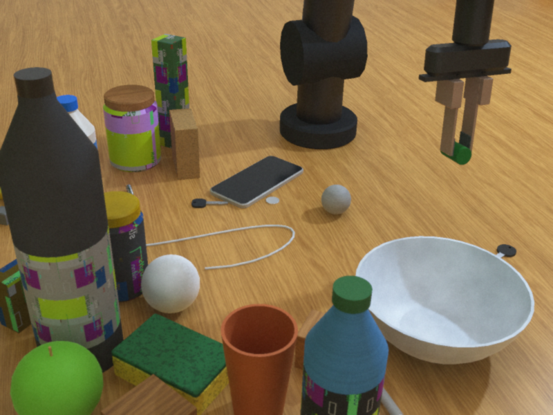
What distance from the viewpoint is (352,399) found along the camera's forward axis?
0.514 meters

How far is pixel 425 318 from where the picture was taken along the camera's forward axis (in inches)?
29.85

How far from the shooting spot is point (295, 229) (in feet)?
3.003

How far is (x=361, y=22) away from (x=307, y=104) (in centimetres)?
76.0

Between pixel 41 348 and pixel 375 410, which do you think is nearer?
pixel 375 410

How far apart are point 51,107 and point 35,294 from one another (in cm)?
18.2

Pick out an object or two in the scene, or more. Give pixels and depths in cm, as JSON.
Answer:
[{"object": "cup", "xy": [258, 372], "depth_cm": 57.0}, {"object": "box", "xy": [169, 80], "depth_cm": 105.1}, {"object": "bottle", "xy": [59, 221], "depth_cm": 57.2}, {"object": "sponge", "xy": [173, 360], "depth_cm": 65.1}]

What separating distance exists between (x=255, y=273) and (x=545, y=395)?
0.357m

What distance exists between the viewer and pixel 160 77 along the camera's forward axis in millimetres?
1057

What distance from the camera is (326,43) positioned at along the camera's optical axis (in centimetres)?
104.8

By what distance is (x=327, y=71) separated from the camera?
1070 mm

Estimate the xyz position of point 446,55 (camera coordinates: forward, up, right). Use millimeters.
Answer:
(723, 167, 187)

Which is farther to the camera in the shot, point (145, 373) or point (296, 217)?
point (296, 217)

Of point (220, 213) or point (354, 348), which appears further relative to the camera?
point (220, 213)

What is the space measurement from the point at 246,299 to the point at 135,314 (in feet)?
0.429

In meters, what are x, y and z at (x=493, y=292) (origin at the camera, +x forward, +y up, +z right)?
(0.754, -0.098, 0.249)

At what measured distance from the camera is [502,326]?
2.354 ft

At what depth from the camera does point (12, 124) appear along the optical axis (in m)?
0.554
